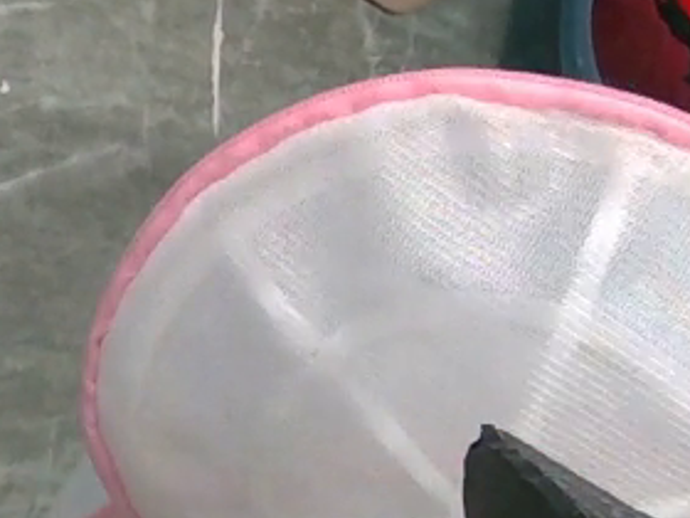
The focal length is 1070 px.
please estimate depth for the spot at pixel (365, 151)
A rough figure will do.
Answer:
Roughly 177 millimetres from the viewpoint.
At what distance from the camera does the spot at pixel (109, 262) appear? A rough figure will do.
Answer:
That's 435 millimetres.
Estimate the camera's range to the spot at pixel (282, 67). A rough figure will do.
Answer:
Around 525 millimetres.
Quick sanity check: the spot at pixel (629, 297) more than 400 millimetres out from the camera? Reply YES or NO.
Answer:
NO.
